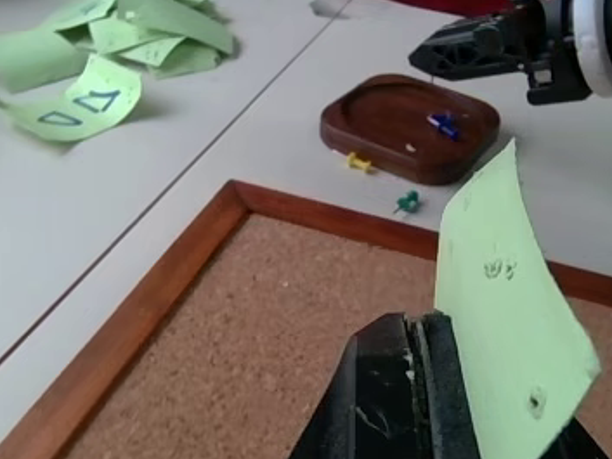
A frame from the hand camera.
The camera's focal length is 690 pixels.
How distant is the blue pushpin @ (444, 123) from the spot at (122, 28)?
0.241 m.
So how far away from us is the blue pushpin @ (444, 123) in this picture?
0.411 m.
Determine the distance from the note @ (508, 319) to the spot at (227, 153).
0.340 m.
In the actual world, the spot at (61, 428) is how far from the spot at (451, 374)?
0.186 m.
